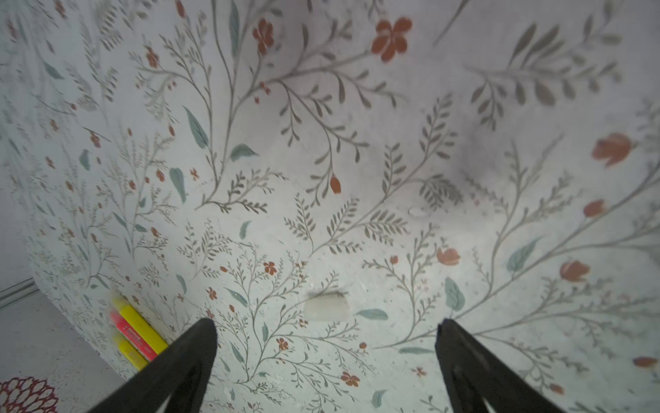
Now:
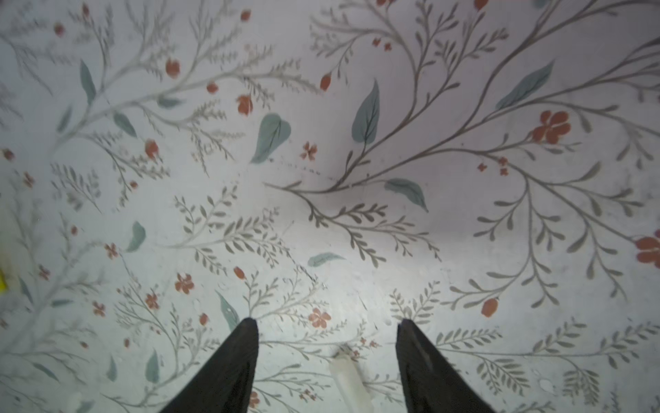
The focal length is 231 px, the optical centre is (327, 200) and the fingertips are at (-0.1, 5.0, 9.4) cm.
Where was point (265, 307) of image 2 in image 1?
[246, 281]
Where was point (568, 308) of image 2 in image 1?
[377, 141]
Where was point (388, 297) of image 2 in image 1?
[285, 225]
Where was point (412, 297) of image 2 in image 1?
[295, 215]
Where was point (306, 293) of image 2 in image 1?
[253, 257]
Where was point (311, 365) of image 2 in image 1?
[289, 301]
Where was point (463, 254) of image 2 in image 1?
[294, 163]
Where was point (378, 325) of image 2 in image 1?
[296, 248]
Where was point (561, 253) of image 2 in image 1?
[339, 108]
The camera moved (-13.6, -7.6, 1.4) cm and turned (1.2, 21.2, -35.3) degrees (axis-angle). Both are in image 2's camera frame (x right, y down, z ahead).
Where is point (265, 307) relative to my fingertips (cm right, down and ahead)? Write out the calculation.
In image 1: (246, 281)
Lens distortion: small
Corrected for the turn = (246, 281) rotated by (-1.2, -21.2, 35.3) degrees = (86, 199)
Disparity in x = 86 - 265 = -179 px
Pixels from centre = 86 - 327 = -241 px
Depth = (focal length × move right - pixels from centre × move ahead) / disparity = (231 × (-13.6) - (-241) × 1.4) / (-179) = (-3141.6 - (-337.4)) / (-179) = -2804.2 / (-179) = 15.7 cm
Right of the camera ≈ -4.2 cm
Down from the camera ≈ 6.7 cm
From the fingertips = (right, down, depth) - fingertips = (-4.2, 6.7, 15.7) - (-0.1, 5.0, 9.4) = (-4.1, 1.7, 6.3) cm
Between the fingers? no
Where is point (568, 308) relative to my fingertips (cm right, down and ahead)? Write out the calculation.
In image 1: (377, 141)
Lens distortion: small
Corrected for the turn = (377, 141) rotated by (-1.2, -21.2, 35.3) degrees = (318, 161)
Disparity in x = 318 - 568 = -250 px
Pixels from centre = 318 - 327 = -9 px
Depth = (focal length × move right - pixels from centre × move ahead) / disparity = (231 × (-13.6) - (-9) × 1.4) / (-250) = (-3141.6 - (-12.6)) / (-250) = -3129 / (-250) = 12.5 cm
Right of the camera ≈ 13.1 cm
Down from the camera ≈ 5.5 cm
From the fingertips = (right, down, depth) - fingertips = (13.1, 5.5, 12.5) - (-0.1, 5.0, 9.4) = (13.2, 0.5, 3.1) cm
Between the fingers? no
